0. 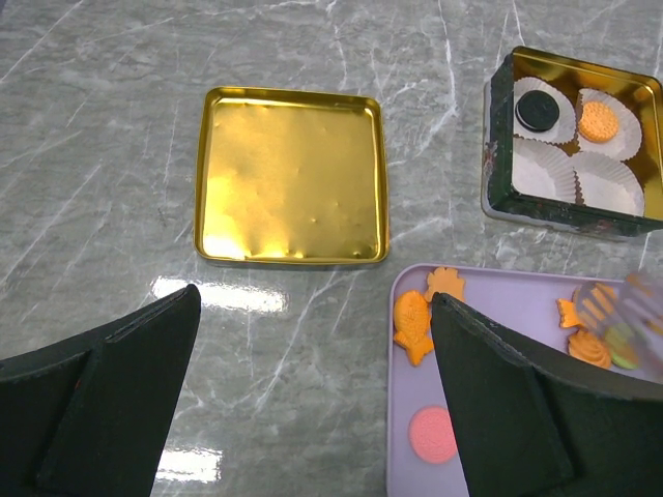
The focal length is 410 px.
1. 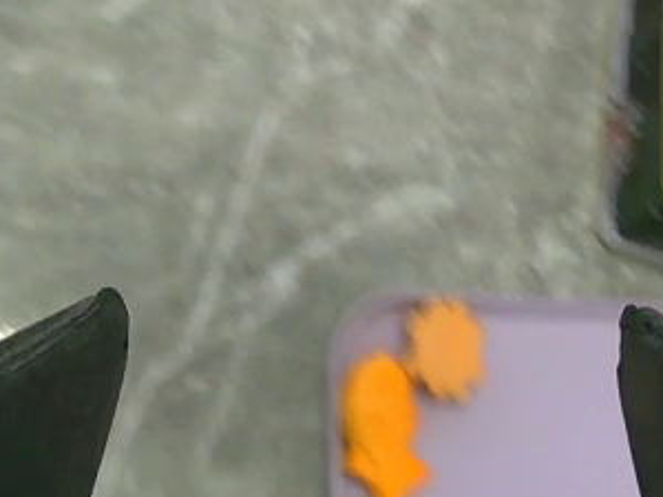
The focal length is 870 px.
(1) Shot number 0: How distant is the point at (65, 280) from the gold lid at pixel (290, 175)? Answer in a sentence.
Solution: The 3D distance between the gold lid at pixel (290, 175) and the point at (65, 280) comes to 21.6 cm.
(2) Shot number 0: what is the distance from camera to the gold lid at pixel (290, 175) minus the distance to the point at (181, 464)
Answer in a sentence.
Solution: The depth of the gold lid at pixel (290, 175) exceeds that of the point at (181, 464) by 7.6 cm.
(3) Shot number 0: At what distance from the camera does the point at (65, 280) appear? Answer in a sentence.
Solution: From the look of it, the point at (65, 280) is 33.8 cm from the camera.
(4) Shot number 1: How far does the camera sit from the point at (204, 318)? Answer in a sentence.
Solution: The distance between the lens and the point at (204, 318) is 34.6 cm.
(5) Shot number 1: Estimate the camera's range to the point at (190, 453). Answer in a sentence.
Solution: Looking through the camera, the point at (190, 453) is about 33.2 cm away.
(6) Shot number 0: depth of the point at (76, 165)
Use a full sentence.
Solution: The distance between the camera and the point at (76, 165) comes out to 36.6 cm.
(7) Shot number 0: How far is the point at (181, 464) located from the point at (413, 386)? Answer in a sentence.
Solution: Taking depth into account, the point at (181, 464) and the point at (413, 386) are 19.8 cm apart.
